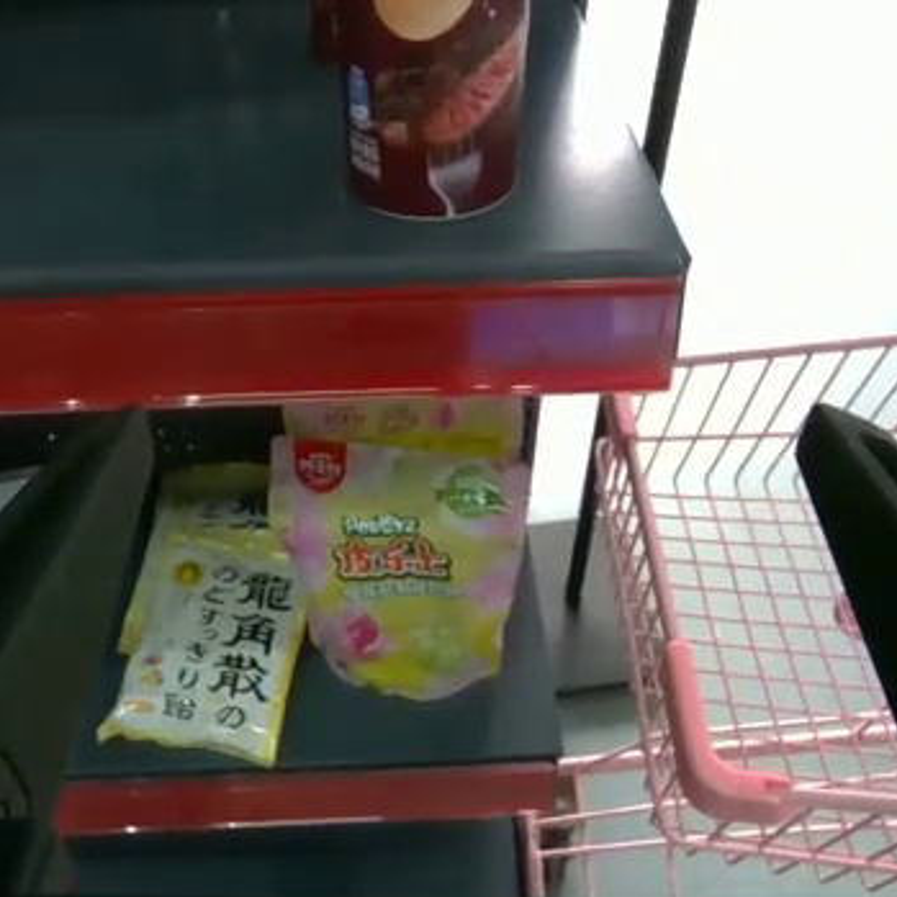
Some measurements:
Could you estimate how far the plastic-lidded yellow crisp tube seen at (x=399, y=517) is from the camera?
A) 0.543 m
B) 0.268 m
A)
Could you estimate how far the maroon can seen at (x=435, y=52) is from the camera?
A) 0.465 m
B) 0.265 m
B)
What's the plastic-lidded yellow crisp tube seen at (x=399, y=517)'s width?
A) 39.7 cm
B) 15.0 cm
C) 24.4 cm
B)
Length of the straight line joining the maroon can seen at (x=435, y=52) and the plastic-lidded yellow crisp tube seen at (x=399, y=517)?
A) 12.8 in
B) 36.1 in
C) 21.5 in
A)
